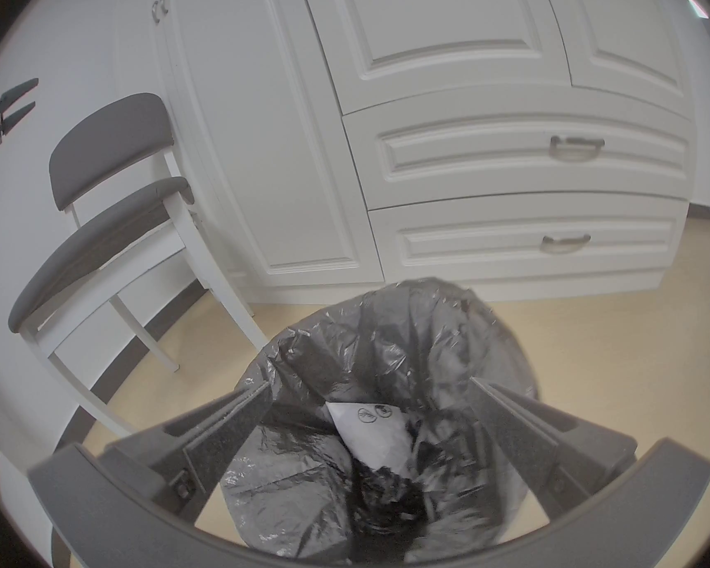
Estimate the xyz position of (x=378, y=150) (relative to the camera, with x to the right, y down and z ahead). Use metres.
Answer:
(0.040, -0.233, 0.333)

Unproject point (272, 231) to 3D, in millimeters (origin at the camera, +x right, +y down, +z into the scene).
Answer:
(-213, -133, 523)

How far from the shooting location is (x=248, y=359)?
1.798 ft

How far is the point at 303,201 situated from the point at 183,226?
26.1cm

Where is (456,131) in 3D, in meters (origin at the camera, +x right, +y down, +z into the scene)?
(0.161, -0.243, 0.275)

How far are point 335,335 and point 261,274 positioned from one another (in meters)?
0.51

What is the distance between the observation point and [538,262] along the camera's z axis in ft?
1.17

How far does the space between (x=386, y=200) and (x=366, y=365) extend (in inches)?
11.78

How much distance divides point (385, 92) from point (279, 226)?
1.227 ft

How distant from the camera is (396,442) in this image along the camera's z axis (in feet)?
0.67

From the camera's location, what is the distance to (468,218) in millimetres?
358

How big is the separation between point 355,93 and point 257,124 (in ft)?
0.71

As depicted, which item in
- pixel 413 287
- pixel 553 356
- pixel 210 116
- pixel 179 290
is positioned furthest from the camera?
pixel 179 290

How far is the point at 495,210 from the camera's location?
13.04 inches

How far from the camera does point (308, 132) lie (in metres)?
0.35

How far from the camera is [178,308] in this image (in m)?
0.87

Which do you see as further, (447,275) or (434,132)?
(447,275)

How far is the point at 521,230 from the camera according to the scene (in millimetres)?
334

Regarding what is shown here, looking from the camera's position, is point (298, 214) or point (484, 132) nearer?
point (484, 132)

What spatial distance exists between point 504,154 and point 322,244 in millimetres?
412

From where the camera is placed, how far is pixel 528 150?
0.25m

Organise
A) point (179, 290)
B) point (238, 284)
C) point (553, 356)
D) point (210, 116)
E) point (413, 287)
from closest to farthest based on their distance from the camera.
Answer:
1. point (413, 287)
2. point (553, 356)
3. point (210, 116)
4. point (238, 284)
5. point (179, 290)

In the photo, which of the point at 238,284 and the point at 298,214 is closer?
the point at 298,214
